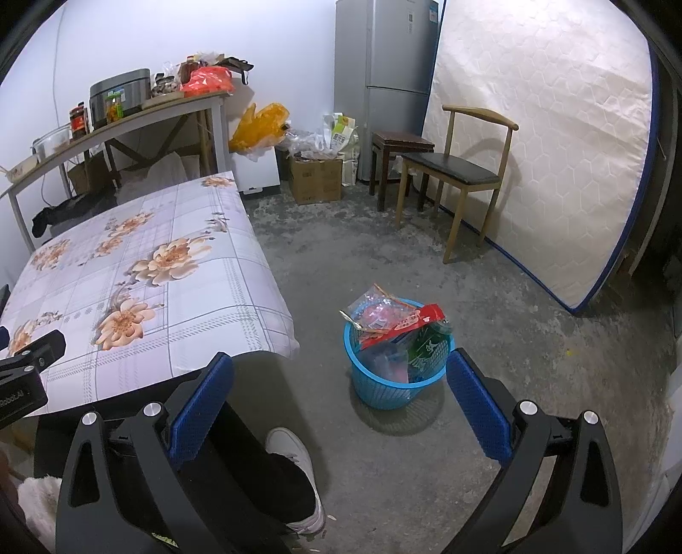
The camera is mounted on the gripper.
<question>From where this photo was taken, how far away is the surface at (472, 379) (cm)? No need to be exact. Tell me briefly.</question>
<answer>Approximately 8 cm.</answer>
<question>Where in the image do you see a blue basket, and how far from the camera (in cm)? It may not be in the frame, in which case answer "unknown".</question>
<answer>(382, 384), 46 cm</answer>
<question>Give the pixel coordinates of a red wrapper. It may not be in the frame, in which case answer "unknown".</question>
<answer>(409, 322)</answer>
<question>Range to the concrete floor at pixel (490, 324) (cm)? No need to be exact. Tell me briefly. It may not be in the frame, in which case answer "unknown".</question>
<answer>The depth is 84 cm.</answer>
